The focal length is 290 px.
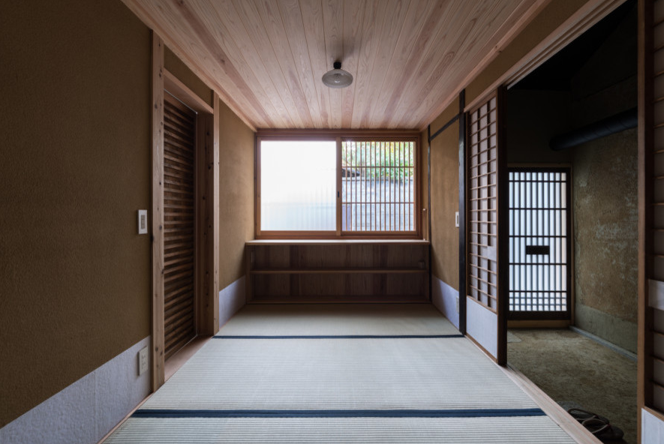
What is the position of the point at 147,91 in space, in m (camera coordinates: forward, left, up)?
(1.89, 1.18, 0.84)

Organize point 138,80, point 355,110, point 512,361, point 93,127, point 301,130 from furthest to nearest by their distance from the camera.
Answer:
point 301,130
point 355,110
point 512,361
point 138,80
point 93,127

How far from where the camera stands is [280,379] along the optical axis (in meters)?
2.13

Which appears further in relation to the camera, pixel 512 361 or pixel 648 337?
pixel 512 361

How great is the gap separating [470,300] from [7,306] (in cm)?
304

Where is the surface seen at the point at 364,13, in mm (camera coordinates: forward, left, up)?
(1806, -207, 1320)

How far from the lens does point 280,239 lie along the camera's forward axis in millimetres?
4358

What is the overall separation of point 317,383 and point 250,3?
2498 millimetres

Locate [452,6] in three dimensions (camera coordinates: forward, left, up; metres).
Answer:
(1.74, -0.75, 1.33)

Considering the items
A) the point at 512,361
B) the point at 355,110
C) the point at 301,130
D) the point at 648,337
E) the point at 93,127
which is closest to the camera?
the point at 648,337

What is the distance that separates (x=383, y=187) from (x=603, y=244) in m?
2.70

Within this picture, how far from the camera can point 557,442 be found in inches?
58.8

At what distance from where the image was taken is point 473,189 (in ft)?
8.83

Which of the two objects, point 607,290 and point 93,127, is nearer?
point 93,127

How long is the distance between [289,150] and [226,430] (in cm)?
358

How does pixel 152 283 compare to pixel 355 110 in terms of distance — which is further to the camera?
pixel 355 110

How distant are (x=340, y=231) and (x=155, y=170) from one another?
2.78 meters

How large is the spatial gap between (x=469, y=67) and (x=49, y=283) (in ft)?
10.3

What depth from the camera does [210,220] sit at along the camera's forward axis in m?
2.92

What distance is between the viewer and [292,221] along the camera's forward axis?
4.42 metres

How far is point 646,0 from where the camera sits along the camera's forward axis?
1136 millimetres

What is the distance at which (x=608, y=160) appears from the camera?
311 centimetres

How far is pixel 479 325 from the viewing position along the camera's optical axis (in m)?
2.56
